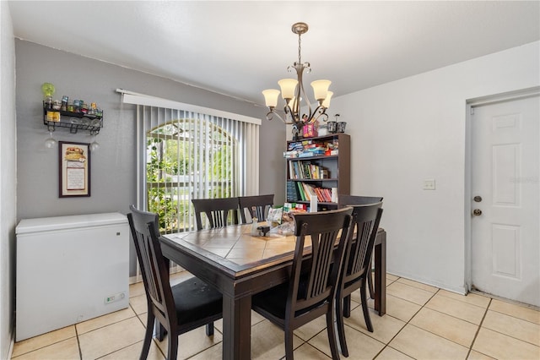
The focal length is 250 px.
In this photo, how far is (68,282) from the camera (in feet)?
6.56

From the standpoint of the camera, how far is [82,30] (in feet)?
6.71

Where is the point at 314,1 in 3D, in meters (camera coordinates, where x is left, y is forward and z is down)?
(-0.31, 1.70, -1.24)

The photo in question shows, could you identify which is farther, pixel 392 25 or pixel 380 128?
pixel 380 128

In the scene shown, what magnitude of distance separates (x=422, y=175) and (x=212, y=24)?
273 cm

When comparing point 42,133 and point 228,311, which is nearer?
point 228,311

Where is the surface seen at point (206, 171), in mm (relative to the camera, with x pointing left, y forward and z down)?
(846, 3266, -118)

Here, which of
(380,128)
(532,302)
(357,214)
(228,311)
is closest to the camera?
(228,311)

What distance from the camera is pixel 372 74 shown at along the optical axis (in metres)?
2.93

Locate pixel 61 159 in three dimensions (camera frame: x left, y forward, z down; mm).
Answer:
(1972, 2322, -195)

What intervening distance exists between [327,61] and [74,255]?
9.66 ft

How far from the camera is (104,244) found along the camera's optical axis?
2154mm

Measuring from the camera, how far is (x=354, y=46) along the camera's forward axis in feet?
7.47

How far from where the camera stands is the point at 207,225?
3246mm

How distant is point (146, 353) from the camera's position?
154 cm

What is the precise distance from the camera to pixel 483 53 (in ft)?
8.05

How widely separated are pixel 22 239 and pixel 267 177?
2985 mm

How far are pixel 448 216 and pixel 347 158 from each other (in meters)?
1.38

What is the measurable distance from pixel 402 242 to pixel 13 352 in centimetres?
374

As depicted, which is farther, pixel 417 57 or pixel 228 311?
pixel 417 57

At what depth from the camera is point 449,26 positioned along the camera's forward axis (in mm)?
2008

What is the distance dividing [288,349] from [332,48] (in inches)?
95.8

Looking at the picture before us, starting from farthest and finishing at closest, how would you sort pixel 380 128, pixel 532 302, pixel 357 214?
1. pixel 380 128
2. pixel 532 302
3. pixel 357 214
